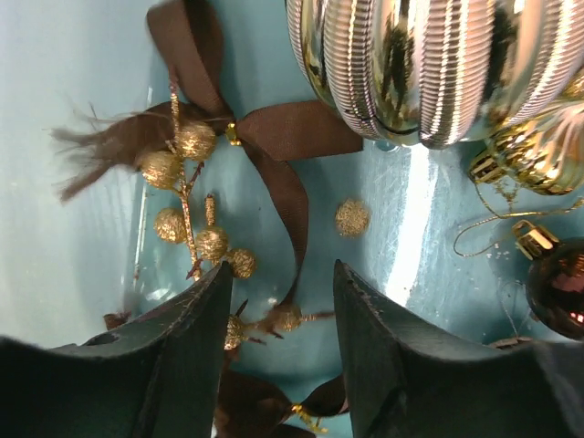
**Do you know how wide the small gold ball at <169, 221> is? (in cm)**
1.2 cm

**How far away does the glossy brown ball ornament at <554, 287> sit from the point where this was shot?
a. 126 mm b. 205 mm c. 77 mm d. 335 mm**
a

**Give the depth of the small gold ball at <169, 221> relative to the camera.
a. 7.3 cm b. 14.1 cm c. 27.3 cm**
b

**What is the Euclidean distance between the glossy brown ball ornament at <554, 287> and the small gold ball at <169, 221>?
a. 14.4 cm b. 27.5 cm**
a

